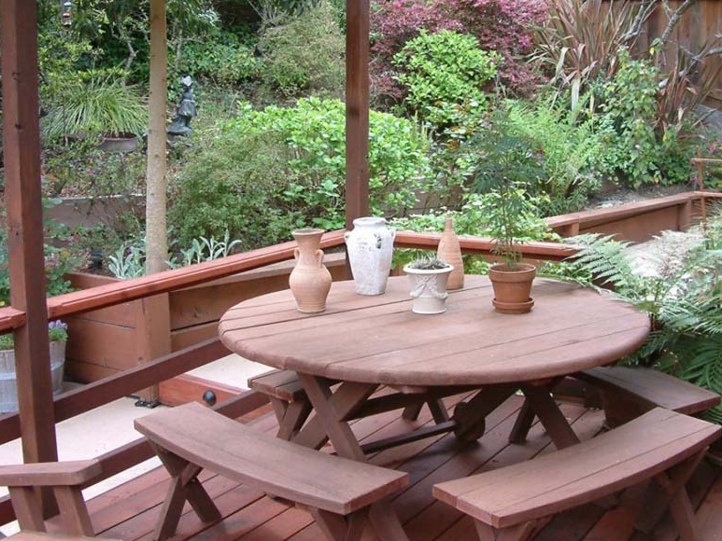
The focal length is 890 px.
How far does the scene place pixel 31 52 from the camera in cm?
258

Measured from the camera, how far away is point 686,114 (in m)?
8.82

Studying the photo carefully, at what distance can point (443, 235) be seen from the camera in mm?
2988

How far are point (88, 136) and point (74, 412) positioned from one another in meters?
3.92

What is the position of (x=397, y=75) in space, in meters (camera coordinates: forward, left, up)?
(8.35, -0.34, 1.85)

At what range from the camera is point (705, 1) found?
9.17 meters

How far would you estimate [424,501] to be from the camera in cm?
279

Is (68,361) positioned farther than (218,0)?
No

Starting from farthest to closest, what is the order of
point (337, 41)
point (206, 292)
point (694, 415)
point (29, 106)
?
1. point (337, 41)
2. point (206, 292)
3. point (694, 415)
4. point (29, 106)

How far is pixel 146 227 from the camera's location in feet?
17.1

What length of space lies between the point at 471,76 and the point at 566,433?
6167mm

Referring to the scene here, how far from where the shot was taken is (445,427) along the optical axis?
3125 millimetres

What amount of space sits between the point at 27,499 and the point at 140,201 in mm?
3981

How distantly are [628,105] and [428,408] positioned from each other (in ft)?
18.9

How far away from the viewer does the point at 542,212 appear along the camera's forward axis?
7.03 metres

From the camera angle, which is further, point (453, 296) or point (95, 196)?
point (95, 196)

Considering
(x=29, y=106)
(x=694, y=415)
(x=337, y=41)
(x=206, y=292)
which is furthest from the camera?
(x=337, y=41)

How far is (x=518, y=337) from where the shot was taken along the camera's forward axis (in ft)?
8.15

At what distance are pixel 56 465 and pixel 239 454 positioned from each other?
0.43 m

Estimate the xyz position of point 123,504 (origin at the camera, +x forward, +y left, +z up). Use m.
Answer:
(2.84, 0.74, -0.73)

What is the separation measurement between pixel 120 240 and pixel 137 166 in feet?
1.84

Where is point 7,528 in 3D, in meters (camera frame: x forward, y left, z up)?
(3.48, 1.34, -0.98)
